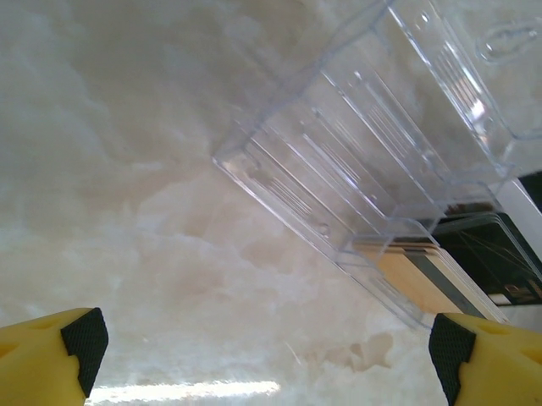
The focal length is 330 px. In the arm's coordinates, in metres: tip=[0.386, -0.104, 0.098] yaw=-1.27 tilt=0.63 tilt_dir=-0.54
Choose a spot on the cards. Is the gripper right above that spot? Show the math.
Cards: at (423, 279)
Spot straight below the gripper: (188, 266)
Gap right in the image ≈ 0.131 m
Gap up in the image ≈ -0.014 m
Image right, in the arm's axes = (cos(yaw), sin(yaw)) = (cos(-1.27), sin(-1.27)) = (0.296, -0.955)
Image up, in the arm's axes = (-sin(yaw), cos(yaw)) = (0.955, 0.296)
Move = gap right × image right + gap up × image up = 0.131 × (0.296, -0.955) + (-0.014) × (0.955, 0.296) = (0.025, -0.129) m
New position = tip + move = (0.386, -0.104) + (0.025, -0.129) = (0.411, -0.233) m
Distance to move = √(0.025² + (-0.129)²) = 0.131 m
Lined up (within 0.02 m)? 0.131 ≥ 0.02, so no
